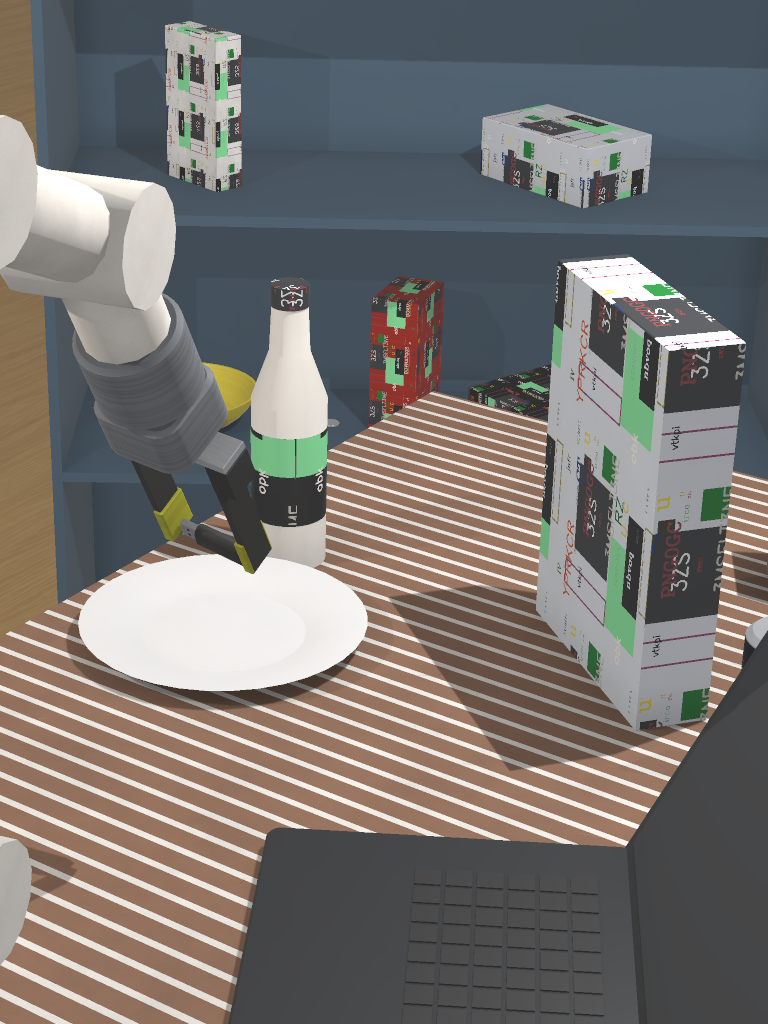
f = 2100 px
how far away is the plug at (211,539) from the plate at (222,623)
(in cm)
31
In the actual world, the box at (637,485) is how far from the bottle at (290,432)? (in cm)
32
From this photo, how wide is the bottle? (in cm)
6
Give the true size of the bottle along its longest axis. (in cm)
23
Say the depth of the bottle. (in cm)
162
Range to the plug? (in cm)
128
